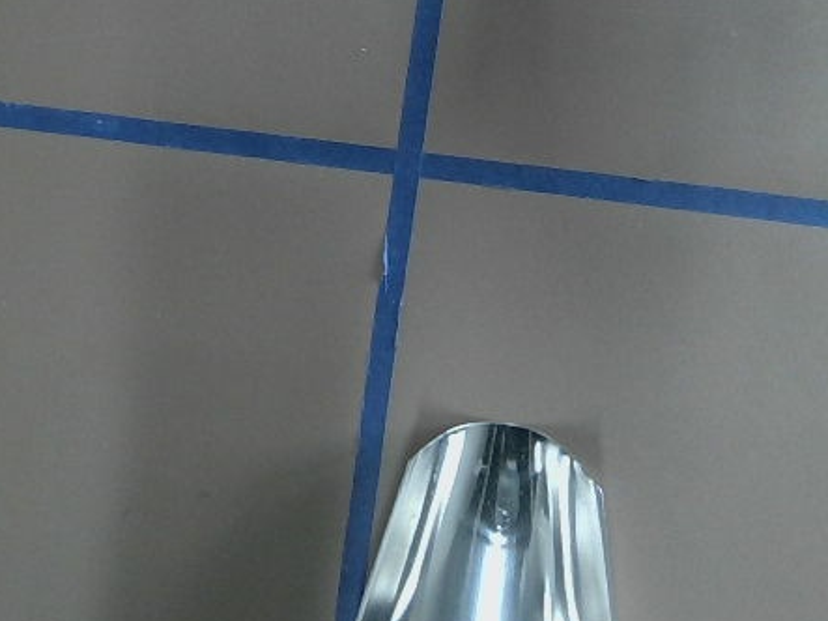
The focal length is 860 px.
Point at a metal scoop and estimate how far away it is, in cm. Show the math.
Pixel: (486, 577)
Edges: (372, 564), (606, 564)
Size in pixels = 606 - 372 = 234 px
Physical size: about 8.5 cm
Depth = focal length * physical size / size in pixels = 860 * 8.5 / 234 = 31.2 cm
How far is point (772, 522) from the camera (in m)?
0.32
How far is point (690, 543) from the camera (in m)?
0.33
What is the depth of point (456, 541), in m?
0.32
